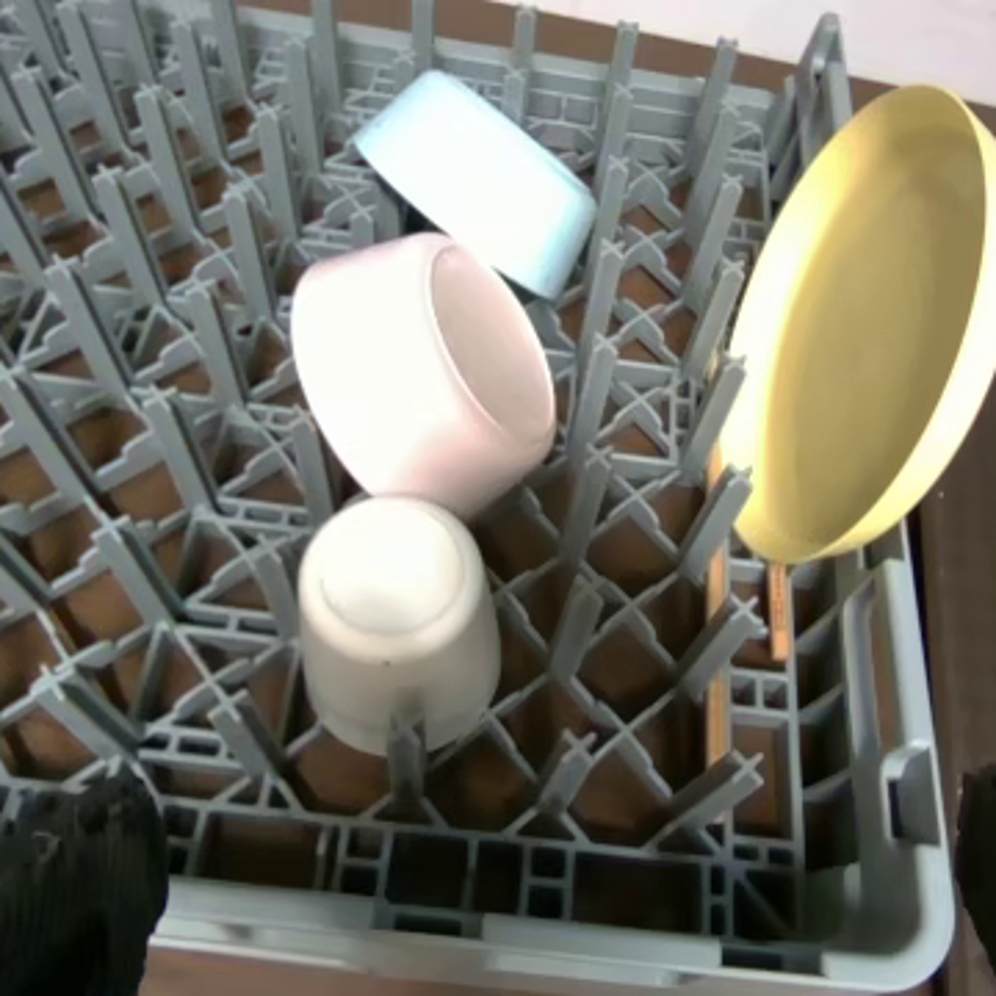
How far away along the pointing direction is the small white cup near [455, 156] from the gripper fingertips? Say it as you would aloud.
Answer:
thirteen inches
How far is the yellow plate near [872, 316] from the end of the gripper fingers? Say it as you would aloud.
Answer:
twelve inches
Horizontally speaking, is the small white cup near [455, 156] right of the tool tip? Answer yes or no.
Answer:
no
